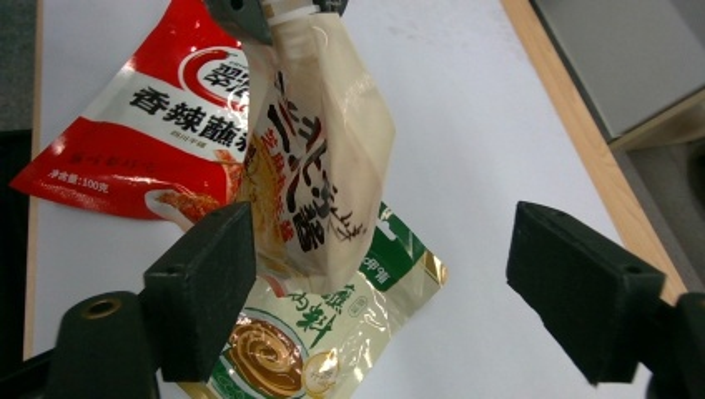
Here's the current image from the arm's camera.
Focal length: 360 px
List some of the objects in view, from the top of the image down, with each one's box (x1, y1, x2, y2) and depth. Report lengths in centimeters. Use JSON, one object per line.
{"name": "red seasoning packet", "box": [12, 0, 249, 229], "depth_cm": 26.3}
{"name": "green sauce packet", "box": [181, 203, 447, 399], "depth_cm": 23.2}

